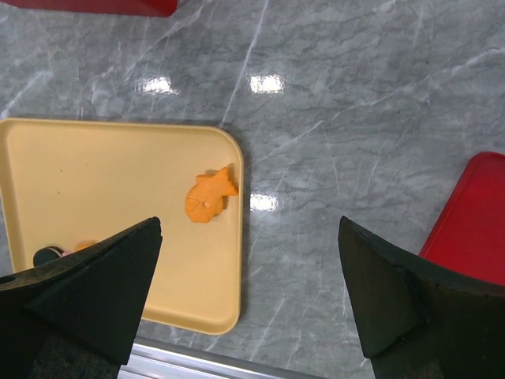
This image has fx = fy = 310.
How far is the yellow tray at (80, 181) laterally from where the fingertips are (m)? A rough figure will do.

Left by 0.20 m

gripper pushed 0.2 m where it points... still short of the orange cookie at (203, 203)?

No

Left or right: which way must the jaws travel to line up with the orange cookie at (203, 203)?

Left

Question for the scene: gripper goes 0.06 m ahead in its facing direction — is the yellow tray still beyond it?

Yes

